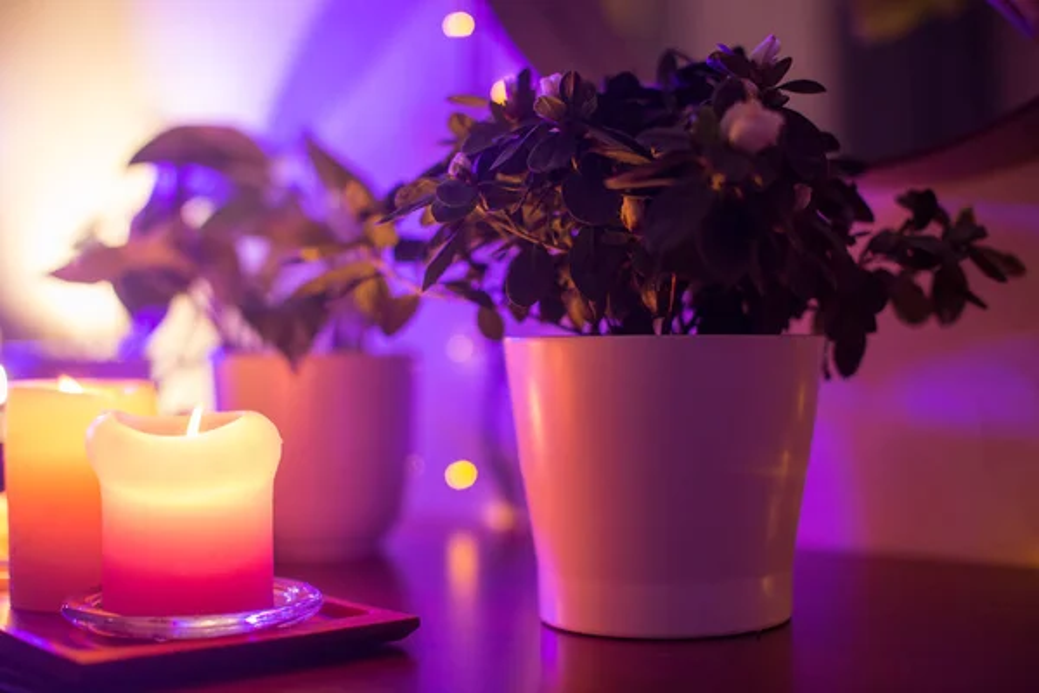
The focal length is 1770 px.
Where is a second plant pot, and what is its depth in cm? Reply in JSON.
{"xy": [329, 446], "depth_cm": 100.7}
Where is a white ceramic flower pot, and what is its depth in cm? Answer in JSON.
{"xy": [665, 479], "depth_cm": 76.1}
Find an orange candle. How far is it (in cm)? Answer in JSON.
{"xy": [186, 511], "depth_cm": 74.4}
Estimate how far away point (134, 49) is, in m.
1.22
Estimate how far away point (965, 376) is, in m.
0.95
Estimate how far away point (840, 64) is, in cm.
96.8
